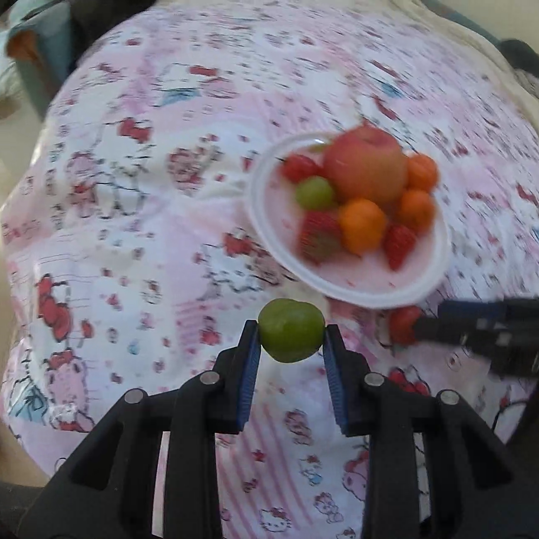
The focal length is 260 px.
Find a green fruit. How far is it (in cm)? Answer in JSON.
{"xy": [315, 193], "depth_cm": 20.9}
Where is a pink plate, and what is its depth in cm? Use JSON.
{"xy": [366, 281], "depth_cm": 20.2}
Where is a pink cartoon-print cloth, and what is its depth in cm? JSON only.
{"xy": [140, 268], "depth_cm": 16.6}
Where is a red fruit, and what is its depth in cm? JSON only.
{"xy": [400, 238], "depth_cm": 20.5}
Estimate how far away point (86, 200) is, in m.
0.169
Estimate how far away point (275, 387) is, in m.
0.151
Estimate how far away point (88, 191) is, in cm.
16.5
